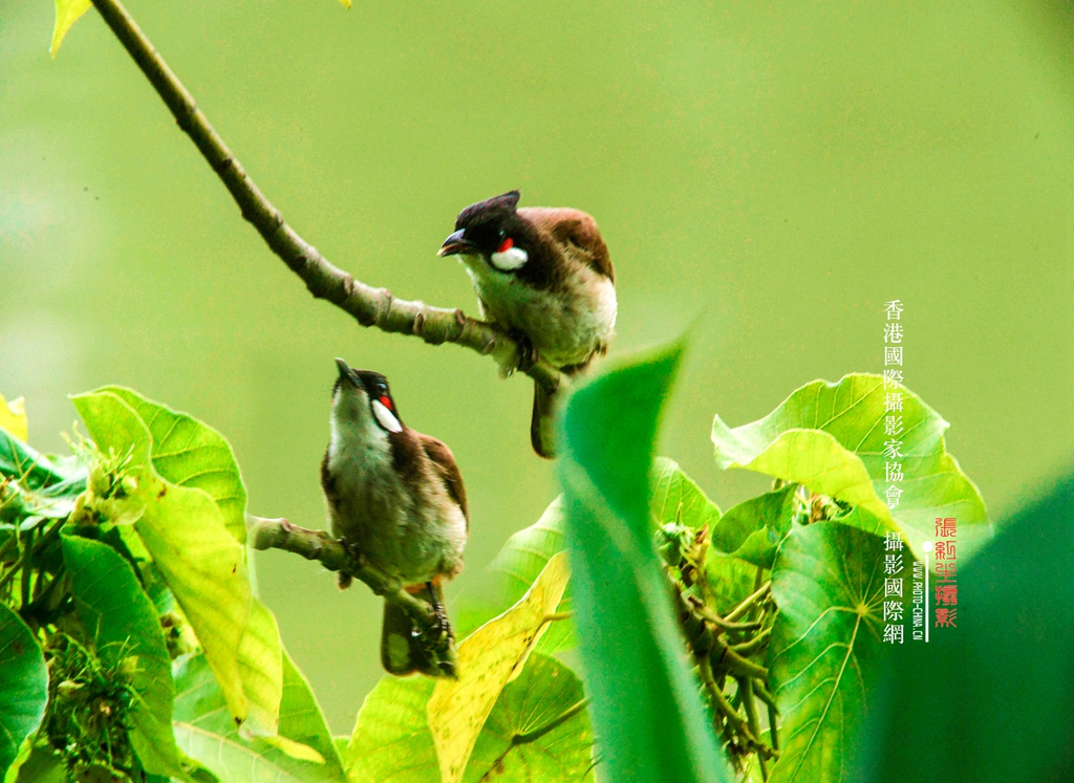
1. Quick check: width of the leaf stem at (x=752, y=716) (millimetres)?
Just about 5 millimetres.
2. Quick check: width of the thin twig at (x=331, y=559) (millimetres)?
Just about 13 millimetres.
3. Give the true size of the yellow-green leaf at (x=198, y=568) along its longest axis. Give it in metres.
Looks like 0.156 metres.
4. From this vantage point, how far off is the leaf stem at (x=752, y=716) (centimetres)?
It's roughly 58.4 centimetres from the lens.
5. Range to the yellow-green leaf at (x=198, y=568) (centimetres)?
52.6 centimetres, roughly.
